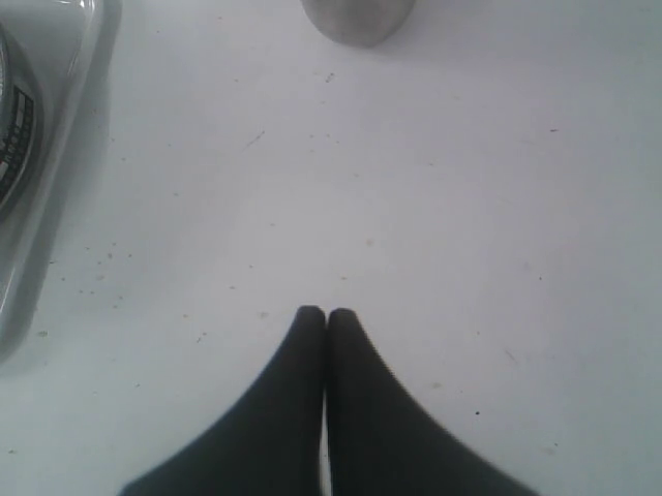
- Tell me the distance from the camera to the cup at (358, 20). (Unit: cm) Roughly is fine. Reply in plain English.
- It's about 32 cm away.
- Check if the tray at (62, 134) is closer to camera than the spot at pixel (622, 393).
- no
- Let me know the depth of the spot at pixel (533, 167). (Unit: cm) Roughly is fine. Reply in plain English.
- That's 29 cm.
- What depth does the camera see the spot at pixel (456, 189) at, in cm? Roughly is fine. Reply in plain English.
- Roughly 29 cm.
- How far away from the viewer does the spot at pixel (28, 376) sit, in cm? Roughly is fine. Reply in plain English.
- The spot at pixel (28, 376) sits about 28 cm away.
- what depth is the spot at pixel (656, 94) at
(Unit: cm) Roughly is fine. Reply in plain English.
- It's about 30 cm away.
- Find the distance between the spot at pixel (467, 269) and the camera. (Unit: cm) Roughly is fine. Reply in plain English.
- It's about 28 cm away.
- How far is the spot at pixel (557, 169) from where the picture was taken, in cm? Roughly is fine. Reply in plain English.
- The camera is 29 cm from the spot at pixel (557, 169).
